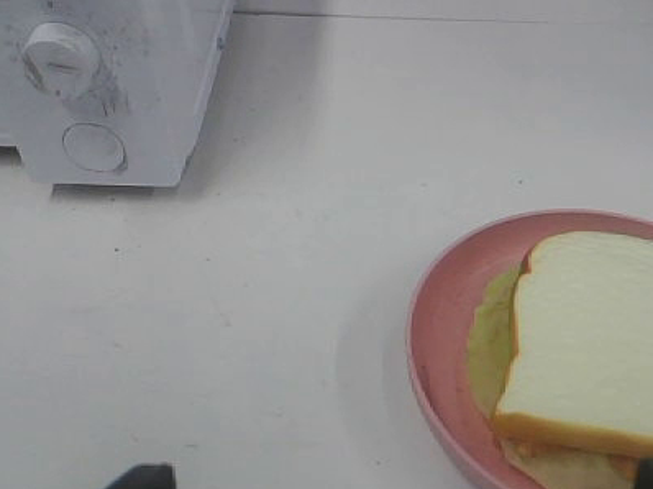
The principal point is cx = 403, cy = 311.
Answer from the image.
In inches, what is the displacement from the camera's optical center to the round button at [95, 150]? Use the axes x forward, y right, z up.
(19.6, -7.3, 3.7)
